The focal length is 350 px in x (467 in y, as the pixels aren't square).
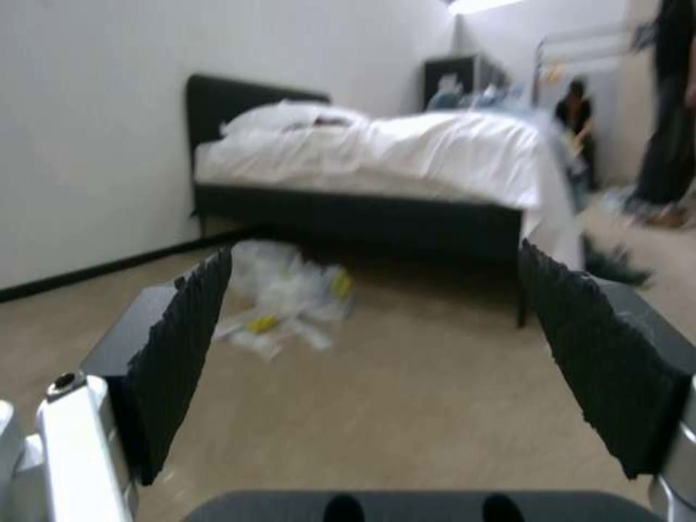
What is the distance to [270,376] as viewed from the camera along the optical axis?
3.360 ft

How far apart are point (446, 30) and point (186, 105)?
488.6cm

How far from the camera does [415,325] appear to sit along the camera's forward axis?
1.28 metres

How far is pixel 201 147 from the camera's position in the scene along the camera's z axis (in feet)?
7.40

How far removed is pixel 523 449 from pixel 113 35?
7.511 ft

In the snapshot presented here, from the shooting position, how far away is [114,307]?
59.02 inches

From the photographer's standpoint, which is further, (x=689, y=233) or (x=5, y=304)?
(x=689, y=233)

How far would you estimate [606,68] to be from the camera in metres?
4.33

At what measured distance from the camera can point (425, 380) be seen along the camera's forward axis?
986 millimetres

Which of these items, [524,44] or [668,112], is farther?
[524,44]

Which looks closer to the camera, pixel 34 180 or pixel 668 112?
pixel 34 180

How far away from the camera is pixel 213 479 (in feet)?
2.33

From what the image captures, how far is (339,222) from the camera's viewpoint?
66.07 inches

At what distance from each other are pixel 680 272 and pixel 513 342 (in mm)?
1259

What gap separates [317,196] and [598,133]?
4475mm

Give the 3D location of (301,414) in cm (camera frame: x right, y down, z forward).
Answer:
(-11.8, 28.6, 87.9)

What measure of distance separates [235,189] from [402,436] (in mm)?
1605

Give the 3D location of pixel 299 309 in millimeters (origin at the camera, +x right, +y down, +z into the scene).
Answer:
(-181, 134, 1311)

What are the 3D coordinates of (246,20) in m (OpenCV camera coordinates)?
(-0.734, -1.298, 2.515)

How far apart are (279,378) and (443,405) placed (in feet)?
1.50

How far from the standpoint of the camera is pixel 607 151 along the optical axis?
4456 mm

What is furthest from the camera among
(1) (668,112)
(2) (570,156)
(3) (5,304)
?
(1) (668,112)

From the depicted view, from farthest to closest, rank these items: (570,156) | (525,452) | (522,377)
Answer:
1. (570,156)
2. (522,377)
3. (525,452)
